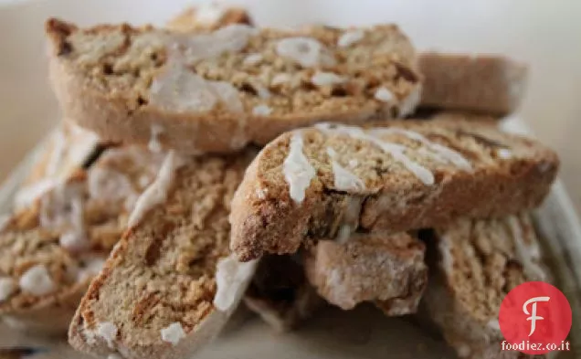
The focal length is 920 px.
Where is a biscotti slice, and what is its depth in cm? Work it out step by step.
Position in the image: (227, 82)
Edges: (54, 85), (418, 77)
Apparent span = √((418 − 54)² + (85 − 77)²) = 364 px
Actual span ≈ 9.8 cm
Distance = focal length × actual span ÷ apparent span = 920 × 9.8 ÷ 364 = 24.8 cm
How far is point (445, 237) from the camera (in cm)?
24.0
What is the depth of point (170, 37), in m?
0.253
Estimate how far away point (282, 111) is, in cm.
24.3
